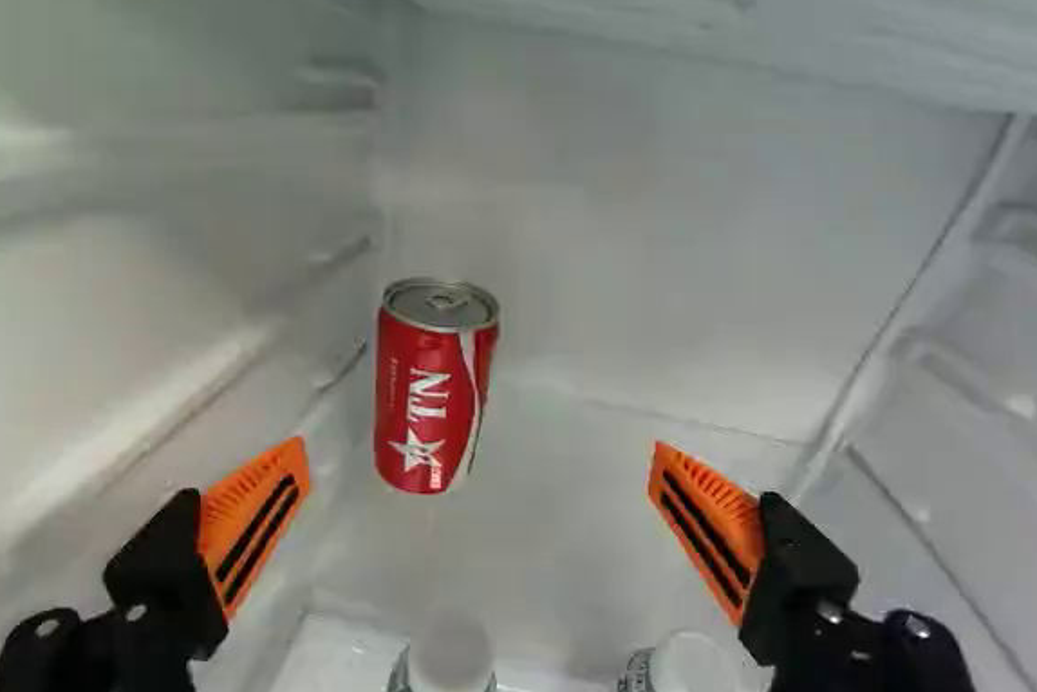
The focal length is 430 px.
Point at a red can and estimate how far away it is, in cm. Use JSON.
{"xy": [438, 326], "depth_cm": 18.2}
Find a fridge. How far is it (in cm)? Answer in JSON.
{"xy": [727, 141], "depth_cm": 26.0}
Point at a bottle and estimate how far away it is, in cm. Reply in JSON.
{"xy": [441, 683], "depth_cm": 19.1}
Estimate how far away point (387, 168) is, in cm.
29.4
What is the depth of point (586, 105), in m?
0.264
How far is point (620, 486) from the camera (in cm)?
38.1
